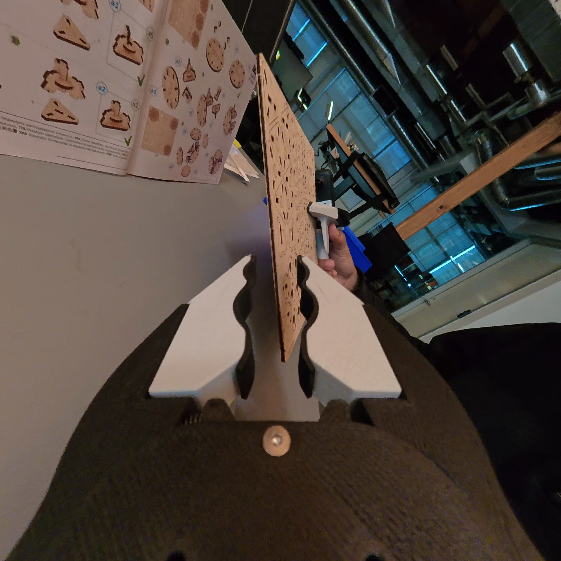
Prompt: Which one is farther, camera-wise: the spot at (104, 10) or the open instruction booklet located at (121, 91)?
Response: open instruction booklet located at (121, 91)

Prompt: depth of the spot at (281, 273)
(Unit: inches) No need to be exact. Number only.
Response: 6

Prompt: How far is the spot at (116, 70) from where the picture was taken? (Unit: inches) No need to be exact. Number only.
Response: 7

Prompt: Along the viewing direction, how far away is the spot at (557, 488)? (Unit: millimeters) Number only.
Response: 222

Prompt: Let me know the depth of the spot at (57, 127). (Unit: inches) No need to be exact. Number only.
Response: 6

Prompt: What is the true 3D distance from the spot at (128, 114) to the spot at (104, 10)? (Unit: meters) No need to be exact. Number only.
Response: 0.06

